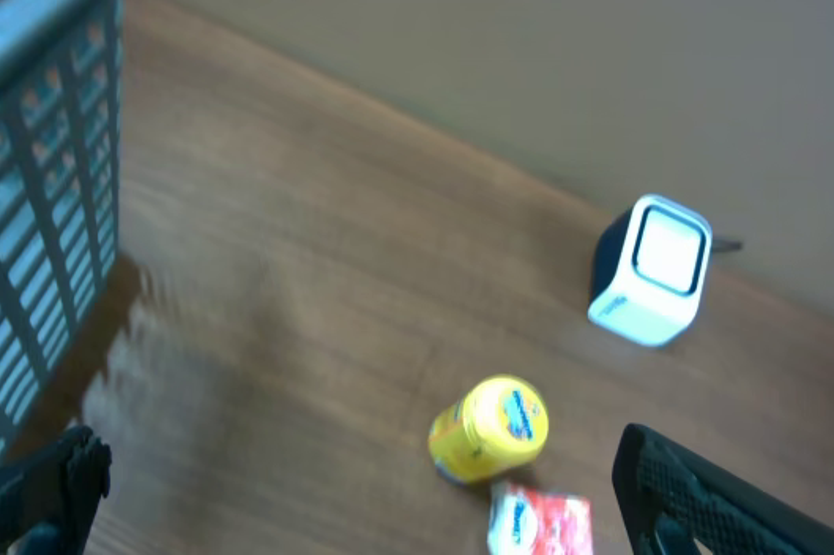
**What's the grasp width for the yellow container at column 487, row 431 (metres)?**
about 0.056 m

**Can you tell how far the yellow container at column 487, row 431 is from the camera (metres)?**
about 0.330 m

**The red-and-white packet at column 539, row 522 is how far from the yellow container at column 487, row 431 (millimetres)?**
about 98 mm

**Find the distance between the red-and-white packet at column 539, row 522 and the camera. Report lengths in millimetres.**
about 366 mm

